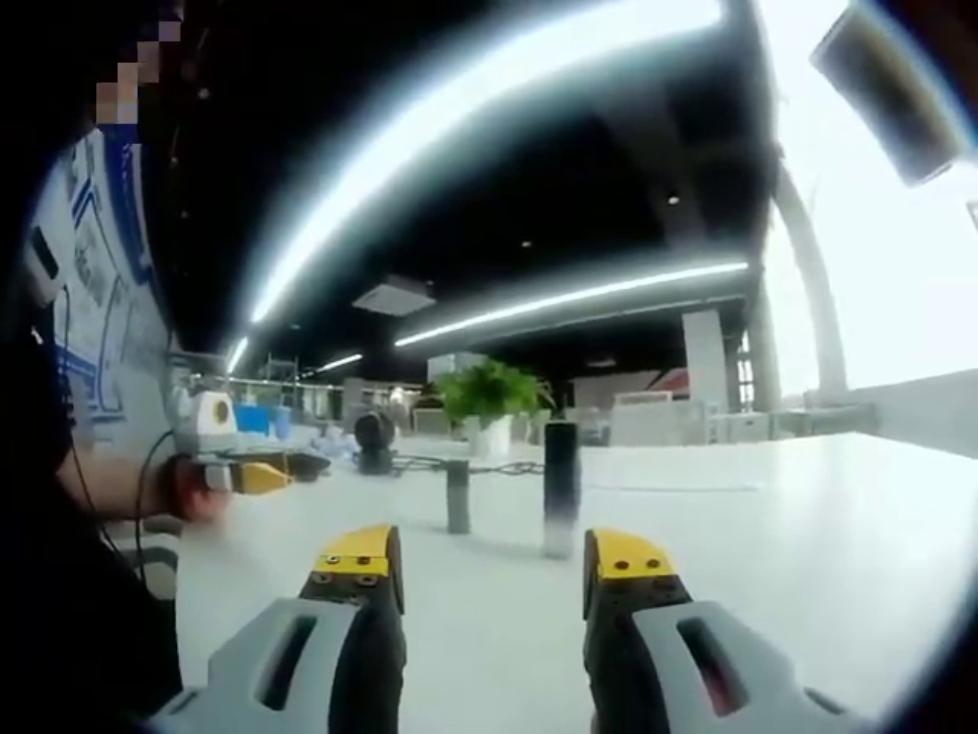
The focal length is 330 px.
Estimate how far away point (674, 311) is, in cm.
439.3
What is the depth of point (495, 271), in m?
3.713
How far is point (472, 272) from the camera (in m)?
3.738
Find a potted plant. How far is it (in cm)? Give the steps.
Position in the image: (491, 390)
Endpoints: (462, 424), (532, 375)
Size in pixels = √((532 − 462)² + (424 − 375)²) = 85 px
Real size ≈ 27.5 cm
Depth = focal length × real size / size in pixels = 330 × 27.5 / 85 = 106.8 cm
